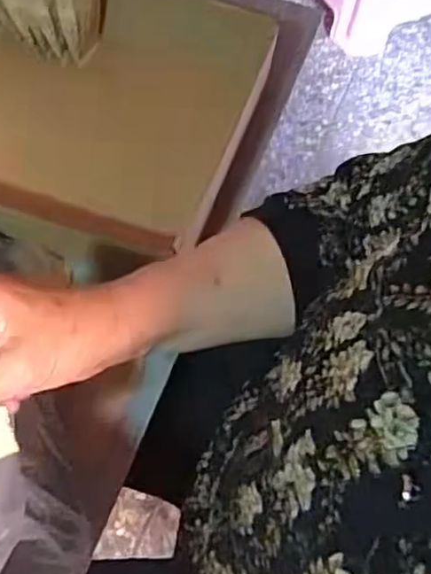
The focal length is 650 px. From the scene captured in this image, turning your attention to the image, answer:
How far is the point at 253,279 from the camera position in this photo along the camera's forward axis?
384 millimetres

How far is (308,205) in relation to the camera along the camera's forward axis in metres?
0.41

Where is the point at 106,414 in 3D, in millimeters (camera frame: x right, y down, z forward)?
(-81, 95, 492)

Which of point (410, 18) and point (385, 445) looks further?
point (410, 18)

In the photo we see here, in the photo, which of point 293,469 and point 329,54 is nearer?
point 293,469

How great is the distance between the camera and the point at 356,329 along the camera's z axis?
0.30 metres

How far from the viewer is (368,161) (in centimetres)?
42.3

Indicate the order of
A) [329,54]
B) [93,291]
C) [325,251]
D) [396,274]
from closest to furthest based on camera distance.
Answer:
1. [396,274]
2. [93,291]
3. [325,251]
4. [329,54]

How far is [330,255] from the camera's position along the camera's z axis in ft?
1.31

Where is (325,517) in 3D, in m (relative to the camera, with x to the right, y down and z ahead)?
(0.045, 0.095, 0.281)

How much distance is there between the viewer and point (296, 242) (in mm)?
396

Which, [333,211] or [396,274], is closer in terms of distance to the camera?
[396,274]

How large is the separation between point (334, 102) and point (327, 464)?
1235mm

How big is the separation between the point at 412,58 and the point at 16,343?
143.3 centimetres

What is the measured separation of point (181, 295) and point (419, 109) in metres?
1.21

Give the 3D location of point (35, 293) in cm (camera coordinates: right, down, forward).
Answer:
(-9.1, 0.3, 32.5)

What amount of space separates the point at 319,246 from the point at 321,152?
98.2 centimetres

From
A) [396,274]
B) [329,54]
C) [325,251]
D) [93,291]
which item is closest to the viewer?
[396,274]

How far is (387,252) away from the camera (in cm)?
30.3

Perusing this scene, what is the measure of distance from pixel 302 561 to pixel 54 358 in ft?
0.47

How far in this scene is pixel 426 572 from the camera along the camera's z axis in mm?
240

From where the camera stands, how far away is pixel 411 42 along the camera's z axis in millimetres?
1527

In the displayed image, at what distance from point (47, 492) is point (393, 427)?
0.800 ft
